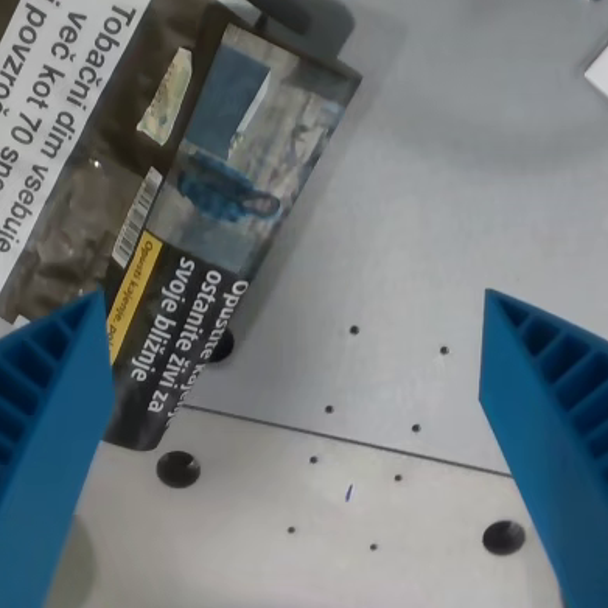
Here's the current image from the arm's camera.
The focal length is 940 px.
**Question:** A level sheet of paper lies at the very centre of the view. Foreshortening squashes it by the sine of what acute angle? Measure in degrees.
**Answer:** 65

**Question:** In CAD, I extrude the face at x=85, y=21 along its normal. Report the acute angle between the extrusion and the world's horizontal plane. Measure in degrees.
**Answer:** 87

